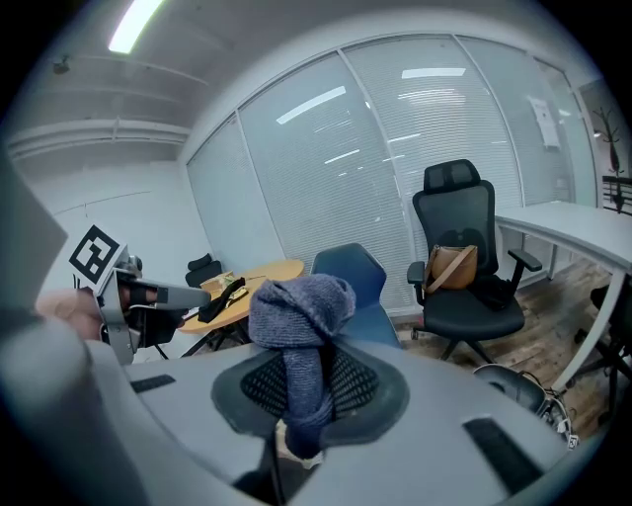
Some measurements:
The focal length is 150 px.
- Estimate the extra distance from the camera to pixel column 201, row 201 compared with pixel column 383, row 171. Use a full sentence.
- From the camera, pixel column 201, row 201 is more distant than pixel column 383, row 171 by 0.61 m.
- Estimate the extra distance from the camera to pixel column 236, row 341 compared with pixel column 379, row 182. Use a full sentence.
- From the camera, pixel column 236, row 341 is more distant than pixel column 379, row 182 by 0.45 m.
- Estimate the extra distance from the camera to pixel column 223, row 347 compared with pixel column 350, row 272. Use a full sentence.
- From the camera, pixel column 223, row 347 is more distant than pixel column 350, row 272 by 0.54 m.
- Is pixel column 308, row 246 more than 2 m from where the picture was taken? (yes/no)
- No
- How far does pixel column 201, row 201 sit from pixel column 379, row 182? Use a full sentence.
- The 3D distance between pixel column 379, row 182 and pixel column 201, row 201 comes to 1.90 m.
